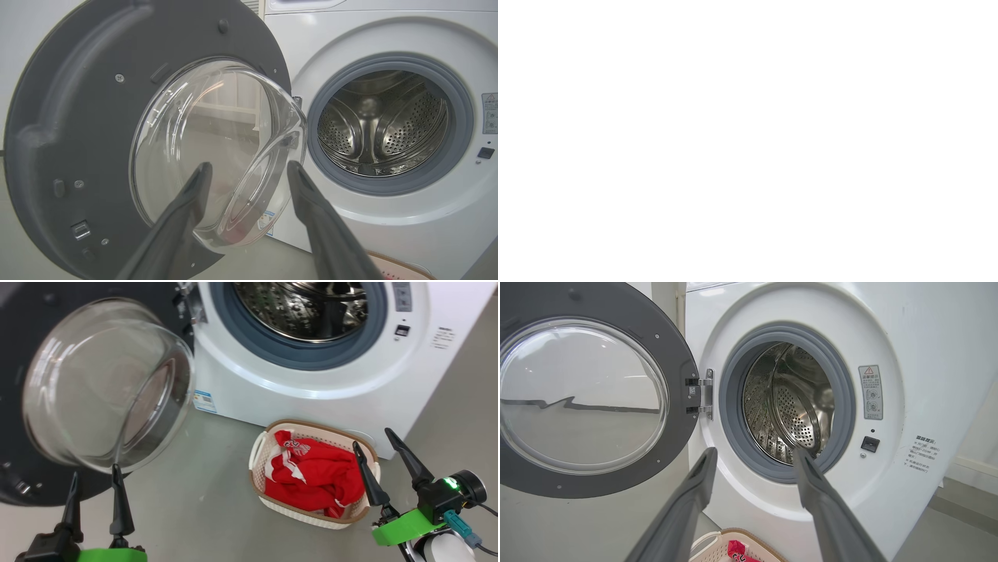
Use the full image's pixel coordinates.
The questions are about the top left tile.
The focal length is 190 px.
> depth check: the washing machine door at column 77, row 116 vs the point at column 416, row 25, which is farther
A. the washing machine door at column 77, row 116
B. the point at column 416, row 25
B
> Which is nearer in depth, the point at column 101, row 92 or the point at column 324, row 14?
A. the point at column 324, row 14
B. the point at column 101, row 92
B
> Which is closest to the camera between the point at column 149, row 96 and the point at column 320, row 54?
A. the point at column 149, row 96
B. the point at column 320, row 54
A
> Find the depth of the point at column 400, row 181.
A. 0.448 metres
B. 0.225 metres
A
